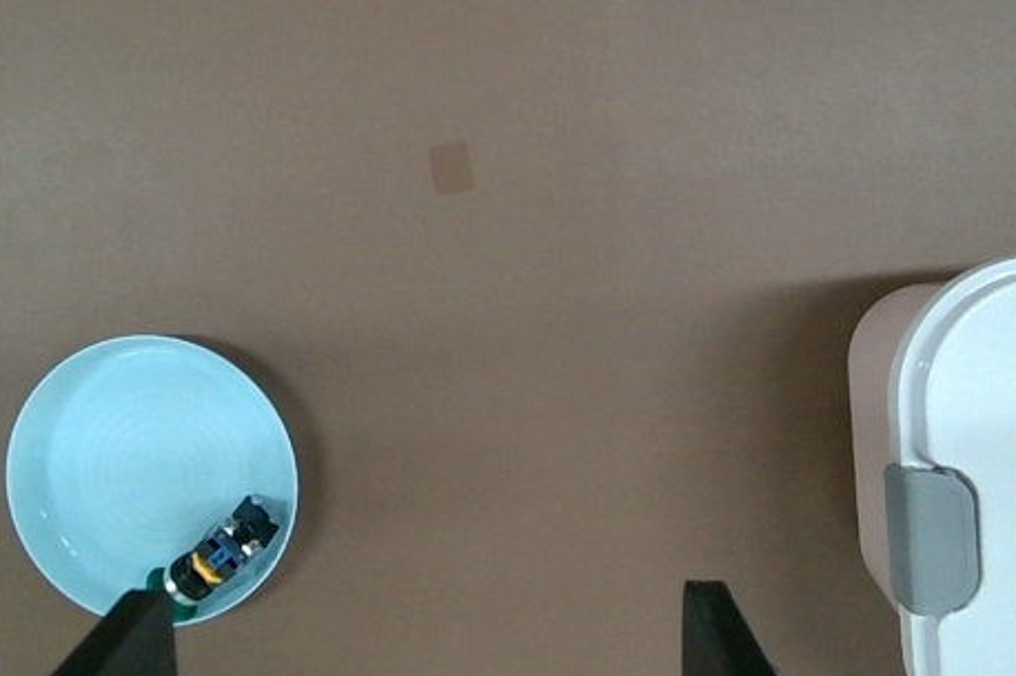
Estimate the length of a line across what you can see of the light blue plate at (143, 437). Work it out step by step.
True span ≈ 18.3 cm
Edges: (7, 463), (296, 491)
Span in pixels = √((296 − 7)² + (491 − 463)²) = 290 px
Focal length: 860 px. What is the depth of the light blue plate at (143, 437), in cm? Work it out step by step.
Depth = focal length × true span / span in pixels = 860 × 18.3 / 290 = 54.3 cm
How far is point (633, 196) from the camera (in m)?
0.518
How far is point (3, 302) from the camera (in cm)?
54.6
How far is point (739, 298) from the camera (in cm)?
51.8
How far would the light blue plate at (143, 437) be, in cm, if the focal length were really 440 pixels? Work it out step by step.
Depth = focal length × true span / span in pixels = 440 × 18.3 / 290 = 27.8 cm
